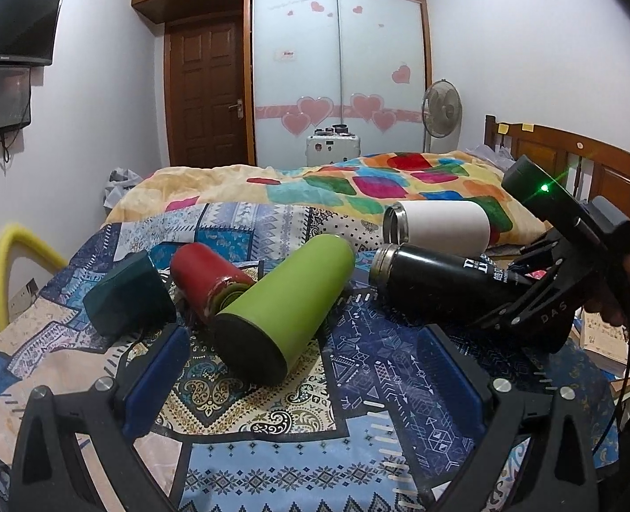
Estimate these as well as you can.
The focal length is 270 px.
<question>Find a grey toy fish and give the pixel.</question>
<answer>I don't see the grey toy fish anywhere in the frame.</answer>
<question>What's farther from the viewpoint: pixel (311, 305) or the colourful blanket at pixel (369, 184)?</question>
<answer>The colourful blanket at pixel (369, 184)</answer>
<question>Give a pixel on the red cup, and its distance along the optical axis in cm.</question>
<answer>(210, 281), 22.0 cm</answer>
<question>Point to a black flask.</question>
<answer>(431, 281)</answer>
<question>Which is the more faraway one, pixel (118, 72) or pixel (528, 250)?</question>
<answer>Pixel (118, 72)</answer>
